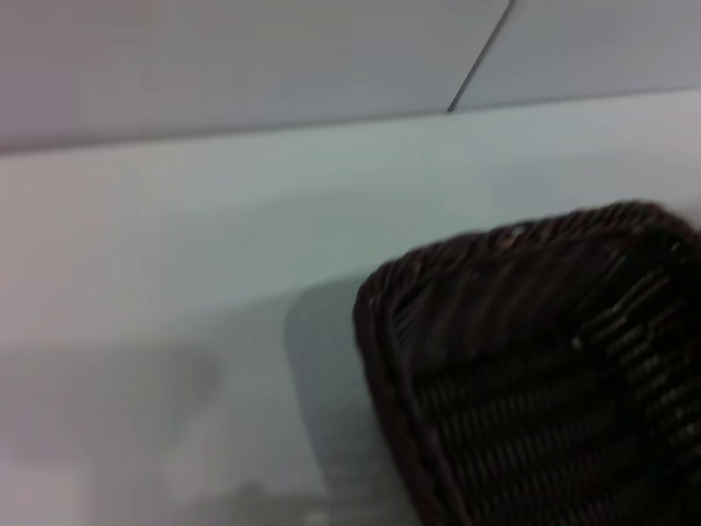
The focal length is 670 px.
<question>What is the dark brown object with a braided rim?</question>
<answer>It is a woven basket.</answer>
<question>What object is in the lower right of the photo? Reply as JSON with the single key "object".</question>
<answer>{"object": "basket"}</answer>
<question>How far is the surface at (552, 69) away from the brown basket at pixel (526, 362)?</question>
<answer>Approximately 224 mm.</answer>
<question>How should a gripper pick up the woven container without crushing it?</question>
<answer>Grip the rim gently</answer>
